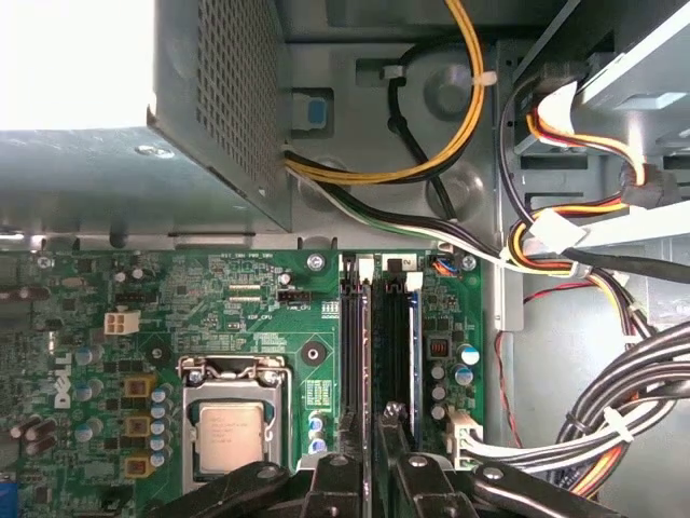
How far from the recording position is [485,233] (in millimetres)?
215

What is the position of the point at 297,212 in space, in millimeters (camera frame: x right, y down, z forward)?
(-23, -26, 215)

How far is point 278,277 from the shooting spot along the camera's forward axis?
0.204 metres

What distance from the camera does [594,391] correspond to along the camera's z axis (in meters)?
0.154

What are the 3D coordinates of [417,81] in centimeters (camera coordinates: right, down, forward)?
(3.8, -9.3, 21.7)

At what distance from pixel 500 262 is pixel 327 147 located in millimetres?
101

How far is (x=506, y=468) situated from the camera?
0.106m

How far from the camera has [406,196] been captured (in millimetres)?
214

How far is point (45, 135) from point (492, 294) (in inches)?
7.51

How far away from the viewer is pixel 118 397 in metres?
0.202

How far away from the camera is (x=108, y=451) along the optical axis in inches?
7.93

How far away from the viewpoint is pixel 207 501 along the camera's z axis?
0.094 m

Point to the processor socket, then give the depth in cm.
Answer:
(229,433), 19.6 cm

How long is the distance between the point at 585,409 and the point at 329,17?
7.81 inches

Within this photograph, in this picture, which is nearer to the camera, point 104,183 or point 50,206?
point 104,183

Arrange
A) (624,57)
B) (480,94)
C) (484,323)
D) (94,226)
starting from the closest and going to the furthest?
(624,57)
(480,94)
(94,226)
(484,323)

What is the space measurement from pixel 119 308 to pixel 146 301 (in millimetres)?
14

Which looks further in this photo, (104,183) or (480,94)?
(480,94)
